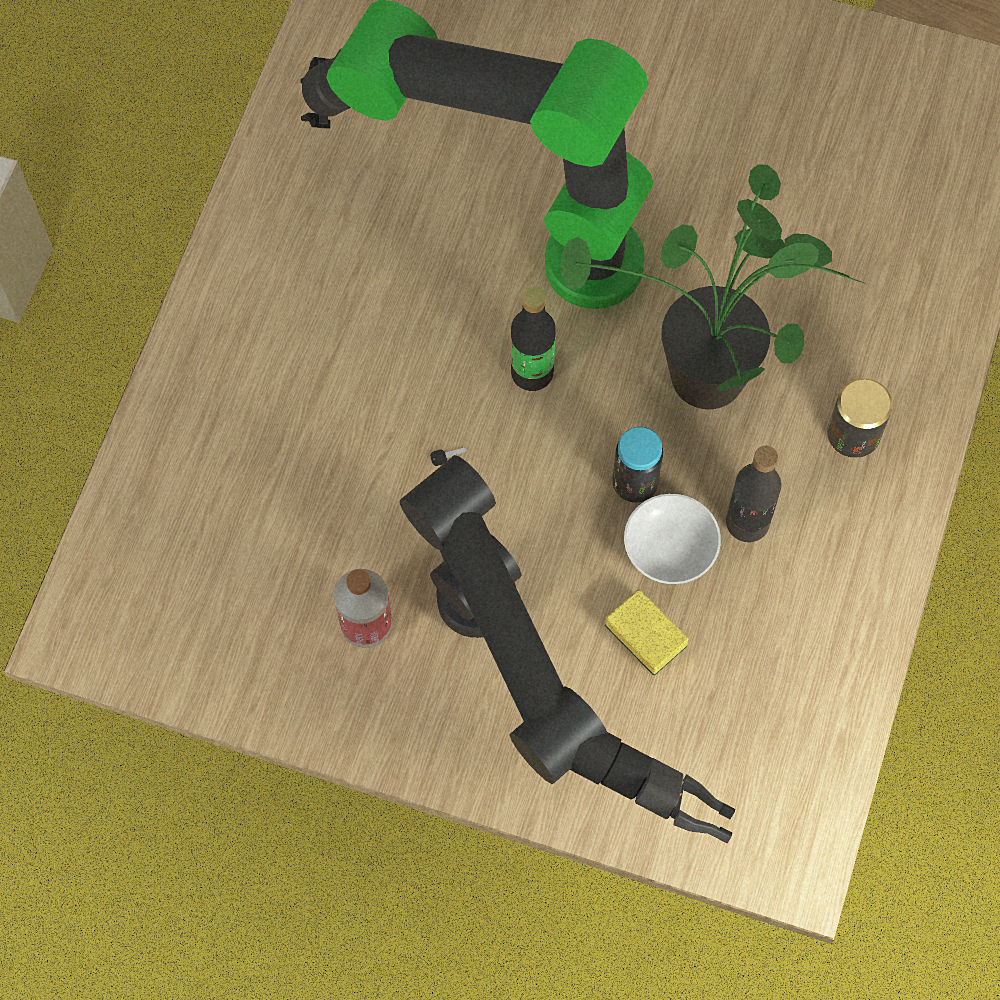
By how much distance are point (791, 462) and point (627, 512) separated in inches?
9.43

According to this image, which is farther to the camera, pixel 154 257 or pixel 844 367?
pixel 154 257

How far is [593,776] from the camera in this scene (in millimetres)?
2664

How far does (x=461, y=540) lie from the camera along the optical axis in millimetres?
2699

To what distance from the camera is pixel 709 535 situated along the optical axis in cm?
299.2

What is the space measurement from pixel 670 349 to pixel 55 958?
1.493 meters

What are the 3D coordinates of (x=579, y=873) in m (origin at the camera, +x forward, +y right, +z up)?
(3.655, 0.132, -0.618)

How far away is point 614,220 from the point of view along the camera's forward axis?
9.637ft

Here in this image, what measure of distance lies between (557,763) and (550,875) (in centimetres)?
105.5

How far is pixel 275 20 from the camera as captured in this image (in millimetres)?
4271

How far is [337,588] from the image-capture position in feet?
9.342

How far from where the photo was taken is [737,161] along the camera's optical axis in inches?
126.89

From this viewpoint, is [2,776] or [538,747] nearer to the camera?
[538,747]

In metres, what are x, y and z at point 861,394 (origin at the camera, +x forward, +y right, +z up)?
(2.964, 0.485, 0.142)

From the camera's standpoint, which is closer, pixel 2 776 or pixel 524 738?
pixel 524 738

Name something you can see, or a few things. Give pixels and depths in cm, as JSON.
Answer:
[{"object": "key", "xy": [443, 456], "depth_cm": 304.9}]

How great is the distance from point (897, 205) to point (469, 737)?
3.295 feet

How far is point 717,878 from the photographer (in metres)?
2.835
